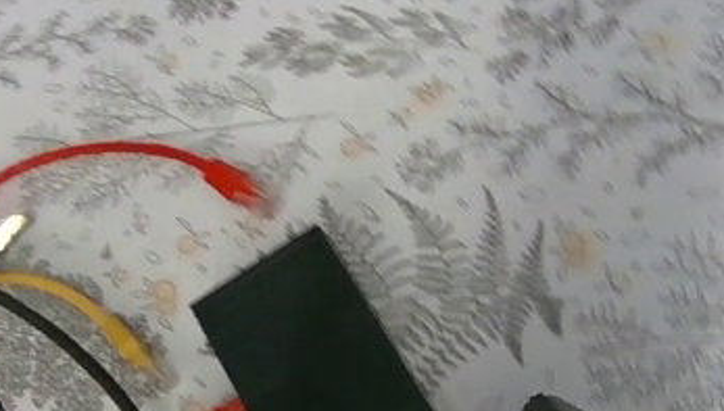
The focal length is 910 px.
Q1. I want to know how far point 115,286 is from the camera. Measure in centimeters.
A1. Approximately 42.0 centimeters

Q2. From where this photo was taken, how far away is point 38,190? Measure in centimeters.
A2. Approximately 44.6 centimeters

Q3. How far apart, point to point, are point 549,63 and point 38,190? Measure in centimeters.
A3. Approximately 25.2 centimeters

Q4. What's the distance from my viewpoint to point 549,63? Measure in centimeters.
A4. Approximately 41.5 centimeters

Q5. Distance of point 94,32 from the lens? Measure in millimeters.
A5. Approximately 469 millimeters

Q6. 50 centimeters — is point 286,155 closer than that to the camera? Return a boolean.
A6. True

